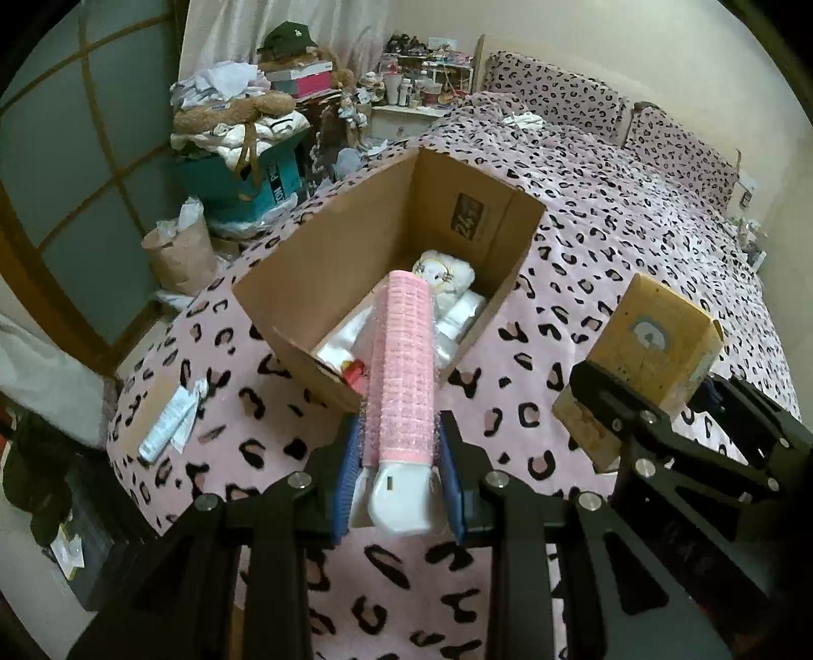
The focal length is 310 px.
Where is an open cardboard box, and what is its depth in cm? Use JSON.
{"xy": [325, 264], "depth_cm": 27.1}
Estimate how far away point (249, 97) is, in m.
0.63
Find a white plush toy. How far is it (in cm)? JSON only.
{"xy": [444, 269], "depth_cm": 32.4}
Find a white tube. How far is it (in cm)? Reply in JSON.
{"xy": [170, 424], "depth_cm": 28.2}
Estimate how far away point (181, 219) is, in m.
0.81
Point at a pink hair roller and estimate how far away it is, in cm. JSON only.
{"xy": [404, 371], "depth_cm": 11.2}
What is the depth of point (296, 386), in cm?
32.4
